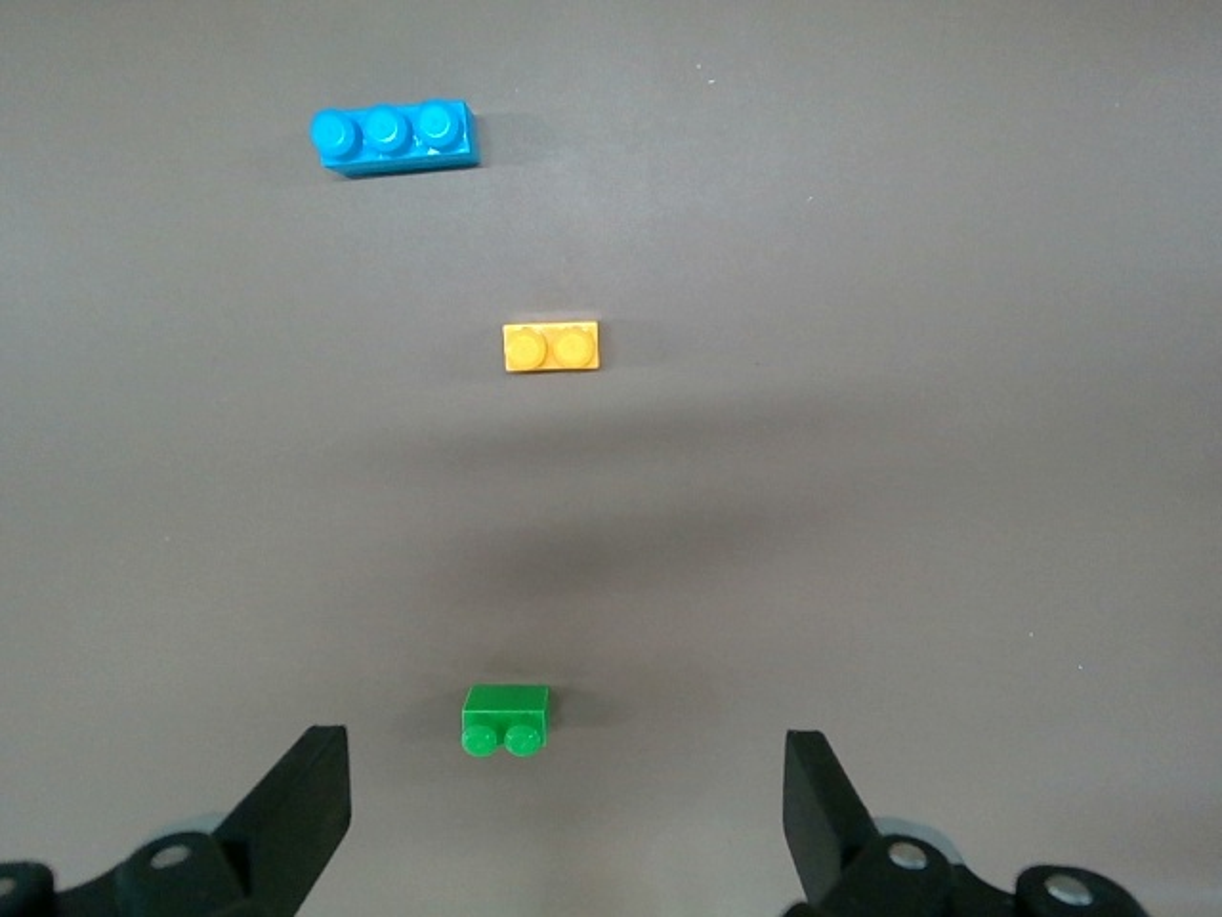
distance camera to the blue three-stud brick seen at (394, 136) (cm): 44.7
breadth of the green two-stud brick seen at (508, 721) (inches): 2.5
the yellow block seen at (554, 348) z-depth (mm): 487
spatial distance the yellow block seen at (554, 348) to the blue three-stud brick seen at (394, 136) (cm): 16.0
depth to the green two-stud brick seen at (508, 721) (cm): 55.4
